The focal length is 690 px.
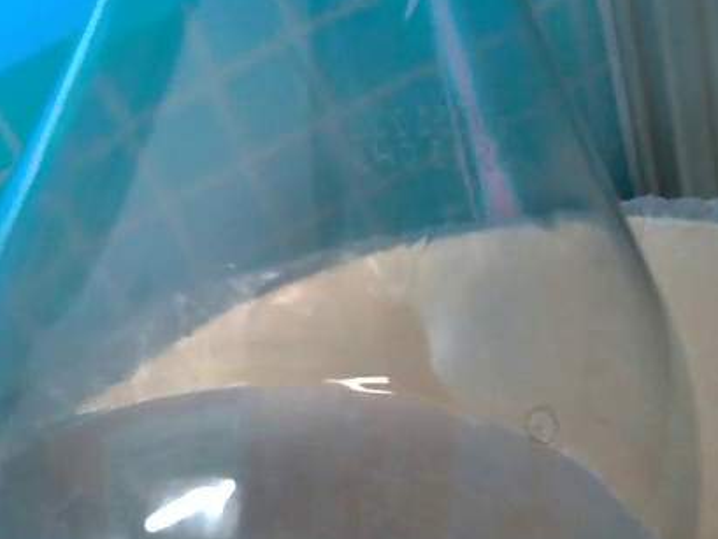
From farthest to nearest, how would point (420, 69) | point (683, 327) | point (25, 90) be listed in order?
1. point (420, 69)
2. point (25, 90)
3. point (683, 327)

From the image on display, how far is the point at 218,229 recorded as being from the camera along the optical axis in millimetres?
262

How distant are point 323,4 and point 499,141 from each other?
3.50 inches

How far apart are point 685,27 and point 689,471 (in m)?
0.174

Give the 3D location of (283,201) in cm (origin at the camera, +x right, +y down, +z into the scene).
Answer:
(-3.0, -2.6, 27.0)

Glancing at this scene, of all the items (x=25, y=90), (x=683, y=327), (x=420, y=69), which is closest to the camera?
(x=683, y=327)

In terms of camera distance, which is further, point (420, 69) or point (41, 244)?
point (420, 69)

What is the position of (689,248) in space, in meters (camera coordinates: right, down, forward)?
(0.084, -0.005, 0.188)

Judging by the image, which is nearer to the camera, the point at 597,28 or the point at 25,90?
the point at 25,90

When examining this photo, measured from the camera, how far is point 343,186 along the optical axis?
27.6 cm

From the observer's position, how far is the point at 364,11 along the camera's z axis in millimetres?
273

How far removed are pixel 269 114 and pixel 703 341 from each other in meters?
0.167

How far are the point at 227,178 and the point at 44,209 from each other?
0.069 metres

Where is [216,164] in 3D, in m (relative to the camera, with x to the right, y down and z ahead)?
(-0.055, -0.040, 0.264)

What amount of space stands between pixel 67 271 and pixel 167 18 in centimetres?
9.8

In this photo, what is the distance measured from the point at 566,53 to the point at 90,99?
19.2cm

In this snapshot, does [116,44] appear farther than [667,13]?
No

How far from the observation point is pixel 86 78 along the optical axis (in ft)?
0.808

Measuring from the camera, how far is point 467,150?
0.947ft

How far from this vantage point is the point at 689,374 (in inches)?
8.02

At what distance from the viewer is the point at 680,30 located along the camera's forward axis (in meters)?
0.289

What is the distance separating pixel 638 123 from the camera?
1.035ft

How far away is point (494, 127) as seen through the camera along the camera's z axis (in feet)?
0.965
